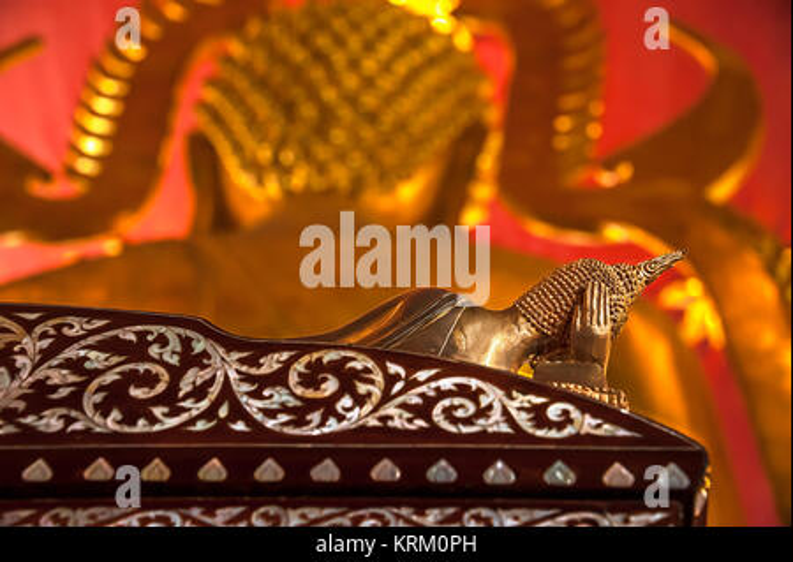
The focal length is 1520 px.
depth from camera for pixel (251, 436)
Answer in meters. About 1.084 m.
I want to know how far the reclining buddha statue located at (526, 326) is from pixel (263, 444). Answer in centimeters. The distance is about 30.7 cm.
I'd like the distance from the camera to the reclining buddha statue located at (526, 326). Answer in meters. 1.293 m.
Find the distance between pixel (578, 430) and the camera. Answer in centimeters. 109.6 cm, roughly.
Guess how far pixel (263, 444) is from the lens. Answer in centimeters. I'd estimate 107.7 cm.
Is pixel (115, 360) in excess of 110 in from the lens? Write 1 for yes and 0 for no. 0
